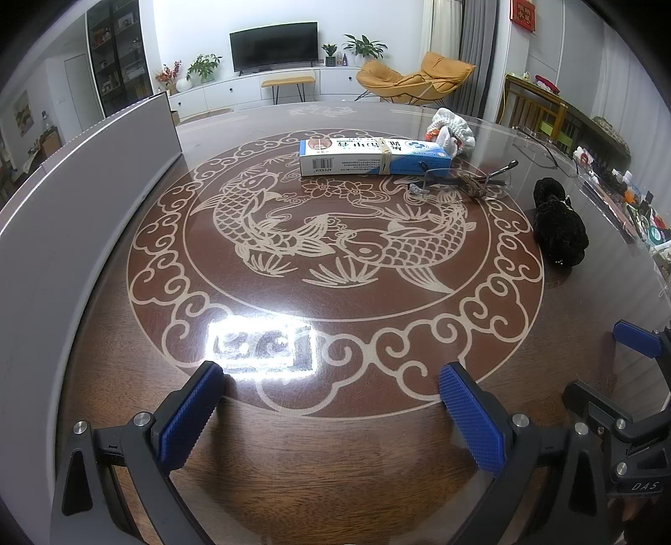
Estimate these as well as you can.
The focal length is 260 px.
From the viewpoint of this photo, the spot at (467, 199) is 0.202 m away.
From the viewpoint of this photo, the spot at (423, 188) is 0.206 m away.
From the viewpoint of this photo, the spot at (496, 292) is 0.141 m away.
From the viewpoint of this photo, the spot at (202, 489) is 0.080 m away.
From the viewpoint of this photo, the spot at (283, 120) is 0.336 m away.
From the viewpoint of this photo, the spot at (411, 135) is 0.295 m away.
